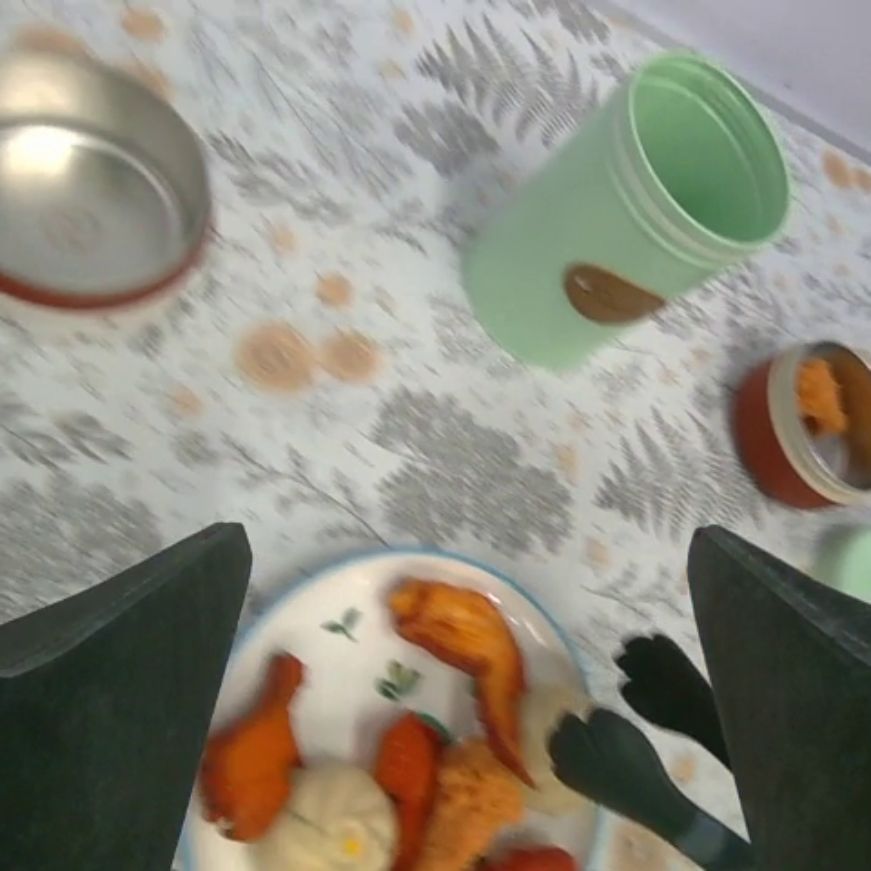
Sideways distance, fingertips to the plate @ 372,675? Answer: 0.049 m to the left.
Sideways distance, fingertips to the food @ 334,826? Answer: 0.056 m to the left.
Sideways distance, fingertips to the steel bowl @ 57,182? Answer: 0.199 m to the left.
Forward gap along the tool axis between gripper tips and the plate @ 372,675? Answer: Around 0.071 m.
